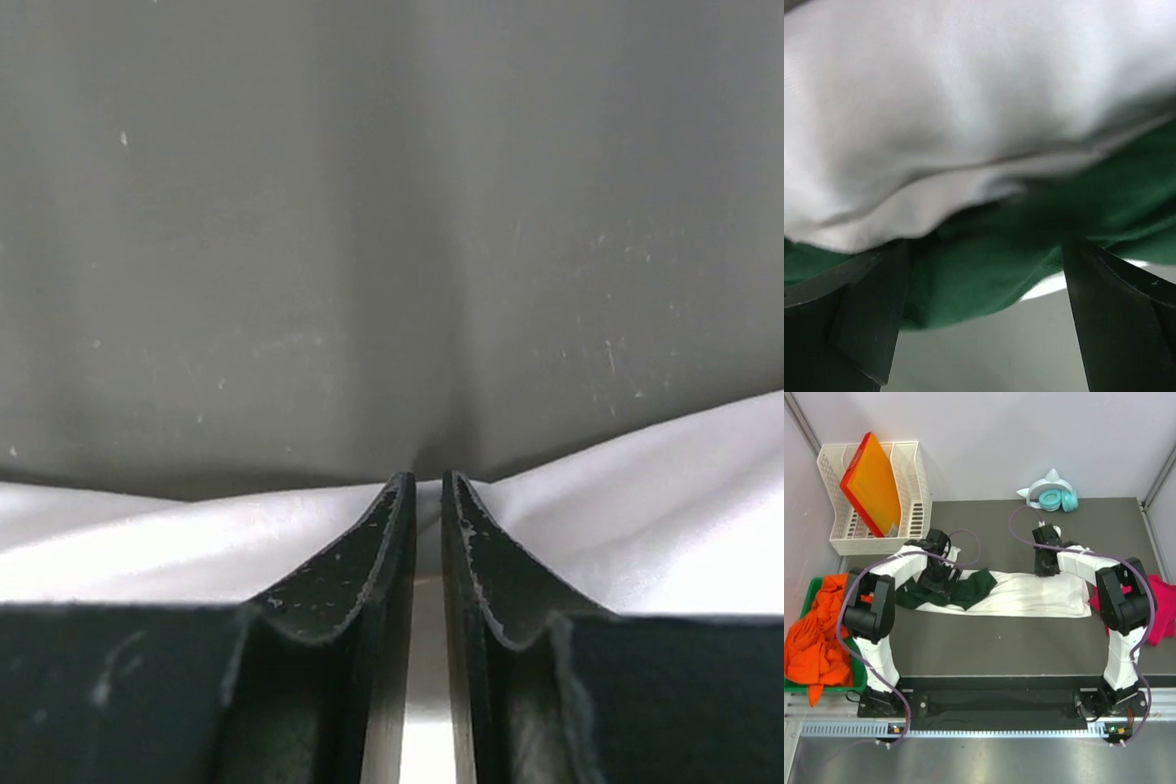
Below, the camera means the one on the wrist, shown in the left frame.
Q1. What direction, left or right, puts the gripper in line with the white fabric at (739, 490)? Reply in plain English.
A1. Relative to the gripper, the white fabric at (739, 490) is on the right.

